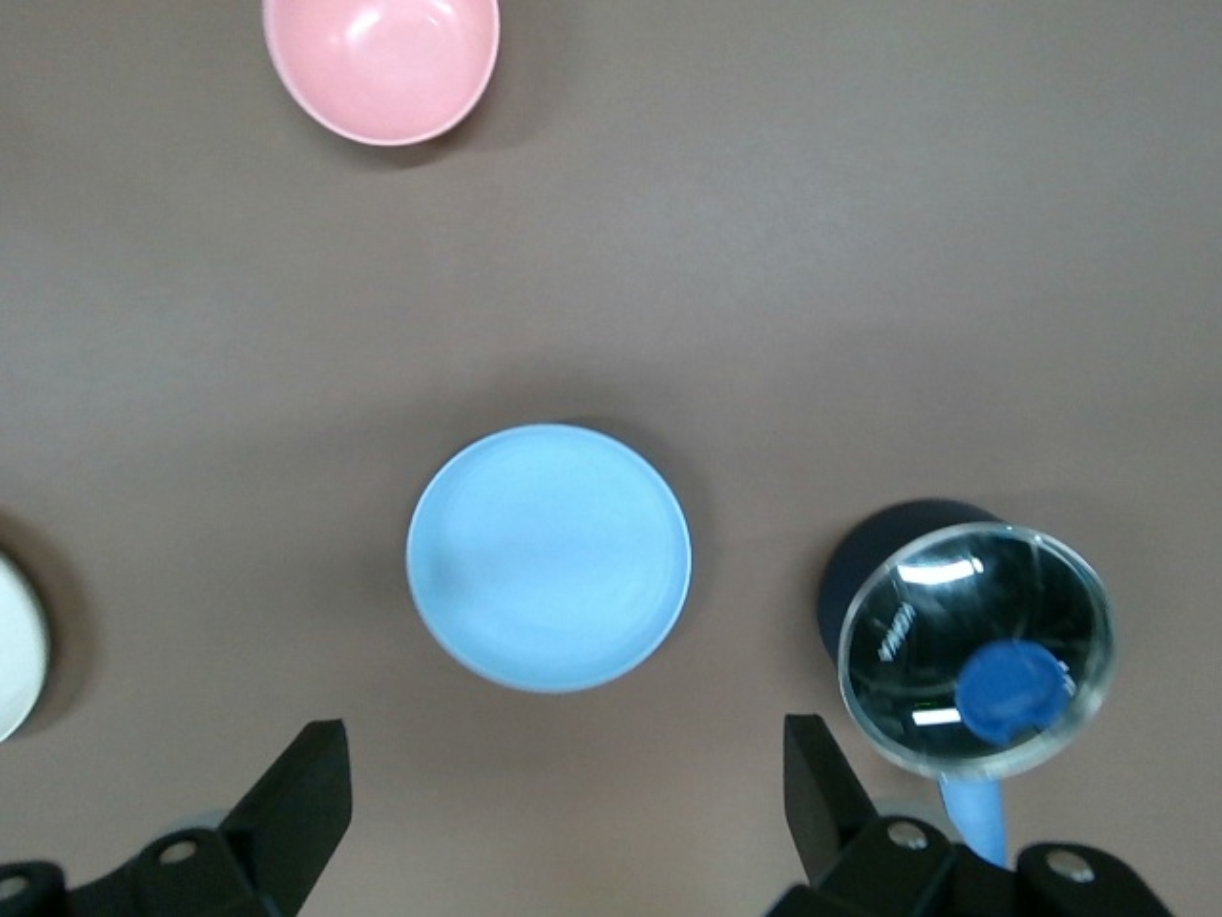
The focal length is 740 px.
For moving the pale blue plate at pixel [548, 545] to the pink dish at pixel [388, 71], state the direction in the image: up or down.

up

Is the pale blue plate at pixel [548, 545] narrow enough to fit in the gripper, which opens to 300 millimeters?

Yes.

